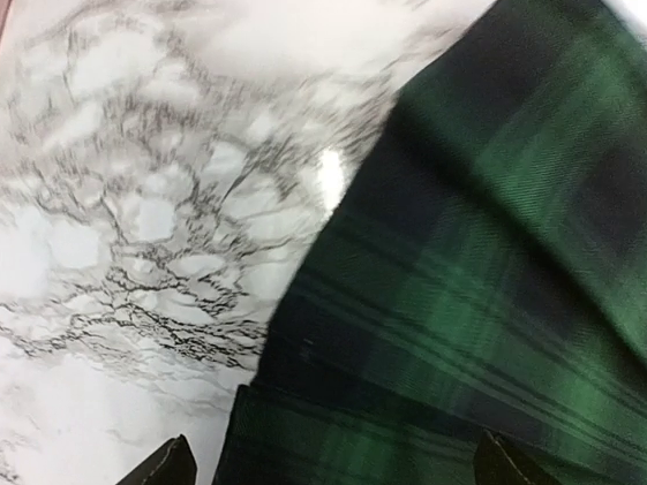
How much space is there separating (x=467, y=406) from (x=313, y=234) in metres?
0.101

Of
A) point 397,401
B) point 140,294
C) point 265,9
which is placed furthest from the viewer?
point 265,9

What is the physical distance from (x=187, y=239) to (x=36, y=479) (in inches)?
6.56

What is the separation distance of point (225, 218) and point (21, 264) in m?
0.117

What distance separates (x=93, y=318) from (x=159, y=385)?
4.6cm

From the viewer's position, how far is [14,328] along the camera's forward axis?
0.518 ft

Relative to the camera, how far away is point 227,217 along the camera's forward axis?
6.88 inches

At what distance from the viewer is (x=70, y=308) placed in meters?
0.163

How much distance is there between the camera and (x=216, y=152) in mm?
178

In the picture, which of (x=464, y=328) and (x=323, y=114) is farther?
(x=323, y=114)

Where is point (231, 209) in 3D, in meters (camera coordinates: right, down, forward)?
(-0.042, -0.015, 0.175)

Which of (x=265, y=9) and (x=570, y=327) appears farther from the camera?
(x=265, y=9)

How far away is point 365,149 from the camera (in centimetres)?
18.5

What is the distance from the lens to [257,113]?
182 millimetres

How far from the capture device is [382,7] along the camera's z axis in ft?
0.647

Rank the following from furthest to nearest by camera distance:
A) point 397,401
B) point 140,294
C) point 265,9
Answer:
1. point 265,9
2. point 140,294
3. point 397,401

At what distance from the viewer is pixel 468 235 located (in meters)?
0.150

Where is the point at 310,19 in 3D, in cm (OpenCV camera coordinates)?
(-0.7, -12.4, 19.2)

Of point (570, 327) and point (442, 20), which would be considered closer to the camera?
point (570, 327)

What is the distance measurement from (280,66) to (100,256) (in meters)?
0.130

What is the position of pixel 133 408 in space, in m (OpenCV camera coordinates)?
(-0.092, 0.078, 0.160)

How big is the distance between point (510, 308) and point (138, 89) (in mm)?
208

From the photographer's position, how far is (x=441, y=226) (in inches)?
5.89
